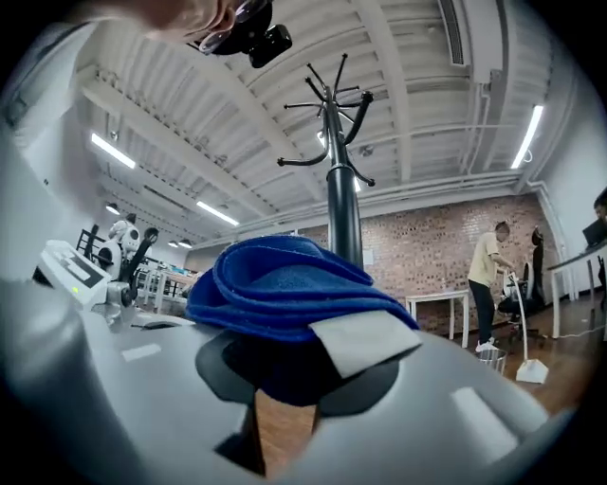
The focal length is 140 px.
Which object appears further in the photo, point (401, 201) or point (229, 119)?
point (401, 201)

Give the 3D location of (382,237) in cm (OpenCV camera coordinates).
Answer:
(135.7, -3.9, 226.0)

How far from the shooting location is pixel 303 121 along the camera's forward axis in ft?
5.068

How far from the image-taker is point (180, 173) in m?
2.396

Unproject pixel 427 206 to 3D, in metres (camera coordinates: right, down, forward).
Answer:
(2.133, -0.577, 1.977)

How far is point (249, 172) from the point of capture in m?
2.465

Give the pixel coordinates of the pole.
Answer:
(342, 213)

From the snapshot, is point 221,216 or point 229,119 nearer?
point 229,119

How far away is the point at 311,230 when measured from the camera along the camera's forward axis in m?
3.121

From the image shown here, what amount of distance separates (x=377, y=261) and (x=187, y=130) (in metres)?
3.693

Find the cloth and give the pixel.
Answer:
[284,283]

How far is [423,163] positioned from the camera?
69.71 inches

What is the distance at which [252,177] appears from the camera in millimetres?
2572

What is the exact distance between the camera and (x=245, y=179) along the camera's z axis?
2628 millimetres

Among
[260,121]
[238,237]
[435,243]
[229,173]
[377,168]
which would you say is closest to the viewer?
[260,121]

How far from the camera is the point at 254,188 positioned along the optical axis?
2.804 metres

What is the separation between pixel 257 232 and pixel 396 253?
3455 millimetres

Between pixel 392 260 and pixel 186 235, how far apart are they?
6499mm

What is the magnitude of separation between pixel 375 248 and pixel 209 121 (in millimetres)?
3236
